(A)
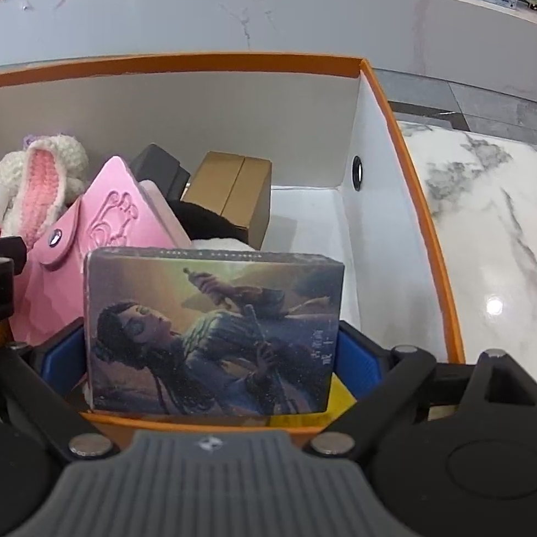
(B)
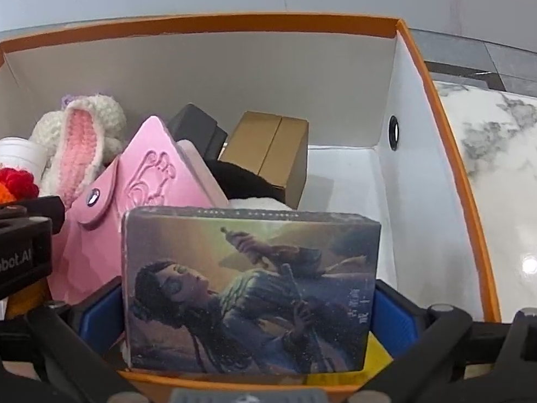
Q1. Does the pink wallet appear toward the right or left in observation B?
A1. Left.

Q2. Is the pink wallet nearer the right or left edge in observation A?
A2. Left.

